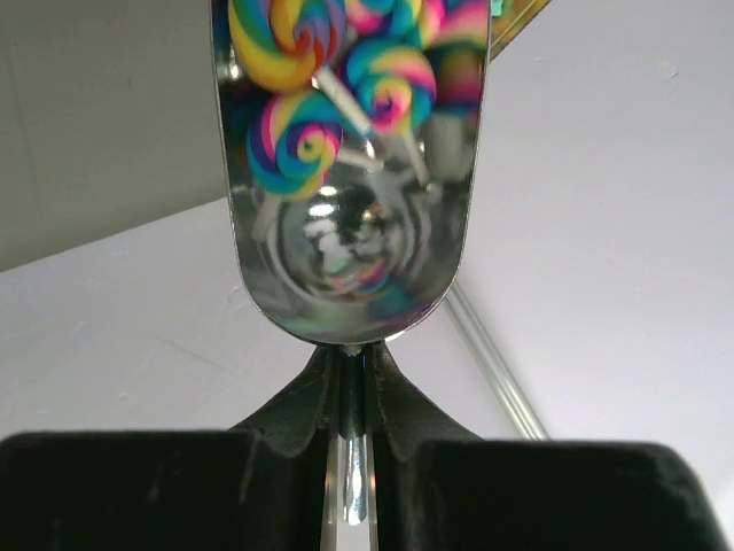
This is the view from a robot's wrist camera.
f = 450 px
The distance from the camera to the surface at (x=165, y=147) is 0.403 m.
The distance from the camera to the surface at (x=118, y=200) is 0.448 m.
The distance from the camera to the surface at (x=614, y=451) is 0.033 m.
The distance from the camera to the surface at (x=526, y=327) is 0.724 m.
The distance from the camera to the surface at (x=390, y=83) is 0.105 m.
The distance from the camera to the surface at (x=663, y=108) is 0.477 m.
